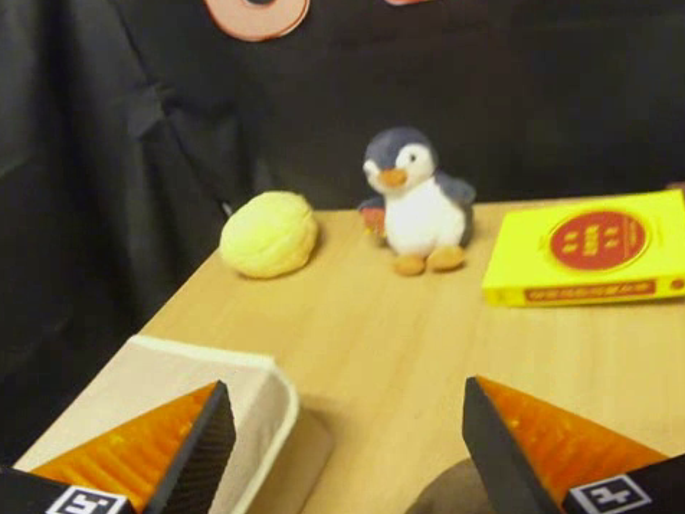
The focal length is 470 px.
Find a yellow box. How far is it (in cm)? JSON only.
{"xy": [592, 249], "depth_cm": 52.8}
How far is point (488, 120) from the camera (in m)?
0.818
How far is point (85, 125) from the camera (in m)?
1.084
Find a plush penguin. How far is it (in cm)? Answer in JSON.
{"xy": [418, 202], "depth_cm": 67.7}
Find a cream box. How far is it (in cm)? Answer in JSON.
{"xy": [248, 436], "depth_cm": 31.0}
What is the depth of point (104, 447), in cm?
9.5
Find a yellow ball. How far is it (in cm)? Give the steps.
Pixel: (271, 235)
Opposite edges: (222, 260), (315, 214)
Apparent size = sqrt((315 - 222)^2 + (260 - 214)^2) = 104 px
True size: about 18.2 cm
Depth = focal length * true size / apparent size = 470 * 18.2 / 104 = 82.2 cm
